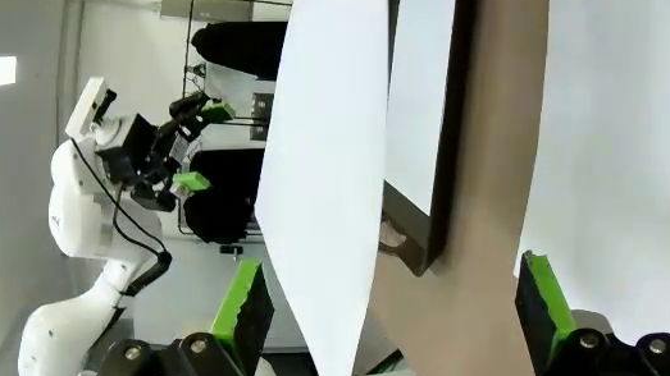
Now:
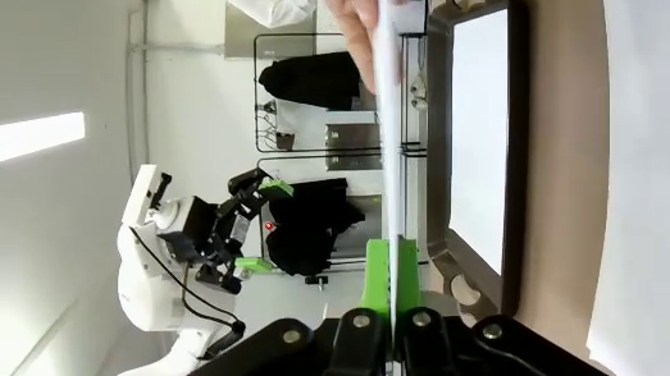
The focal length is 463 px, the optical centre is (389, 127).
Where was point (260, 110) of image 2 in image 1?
[189, 72]
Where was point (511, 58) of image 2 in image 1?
[458, 4]
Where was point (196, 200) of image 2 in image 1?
[138, 118]
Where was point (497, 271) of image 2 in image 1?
[426, 210]
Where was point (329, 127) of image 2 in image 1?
[257, 96]
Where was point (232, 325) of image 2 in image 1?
[159, 255]
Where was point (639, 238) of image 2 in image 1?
[570, 163]
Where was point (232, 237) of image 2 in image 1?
[171, 155]
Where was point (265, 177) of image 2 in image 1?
[208, 101]
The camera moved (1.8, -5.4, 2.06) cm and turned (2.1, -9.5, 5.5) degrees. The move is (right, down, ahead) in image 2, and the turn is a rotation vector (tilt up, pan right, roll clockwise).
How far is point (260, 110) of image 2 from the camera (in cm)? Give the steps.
In image 1: (189, 72)
Lens distortion: too large to triangulate
Depth by eye ≈ 413.8 cm
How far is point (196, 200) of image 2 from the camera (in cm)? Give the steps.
In image 1: (138, 118)
Lens distortion: too large to triangulate
Depth by eye ≈ 52.1 cm
